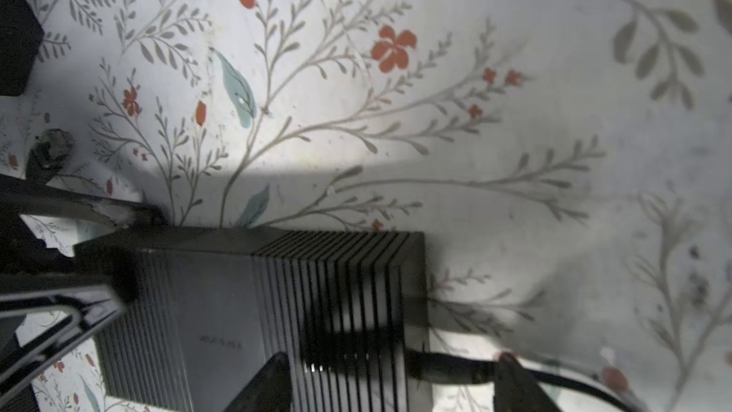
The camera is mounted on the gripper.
[request] Suppose the plug at (444, 371) is centered in the frame; which way should the camera turn to center the switch at (224, 306) instead, left or right? Return JSON.
[reply] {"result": "left"}
[request] From the camera's view, the space between the switch at (224, 306) and the plug at (444, 371) lies on which side of the switch at (224, 306), right or left? Return JSON.
[reply] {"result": "right"}
